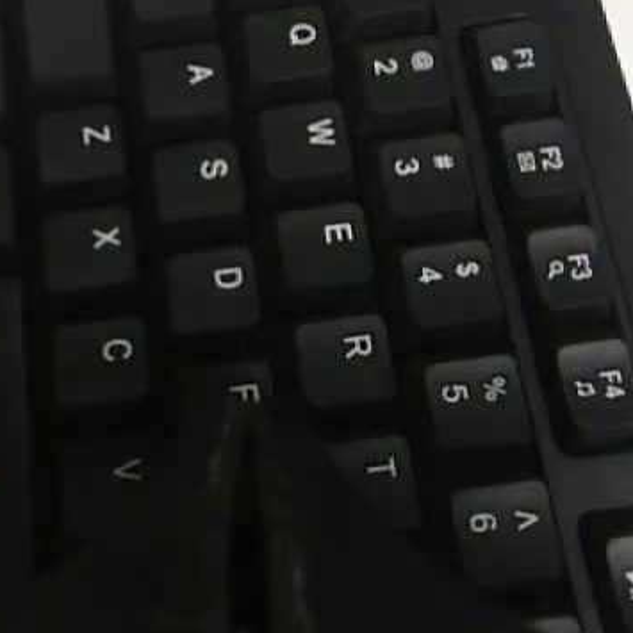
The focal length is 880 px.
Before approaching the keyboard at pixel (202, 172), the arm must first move 0.01 m left and 0.04 m up.
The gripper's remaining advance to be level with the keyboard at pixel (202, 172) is 0.04 m.
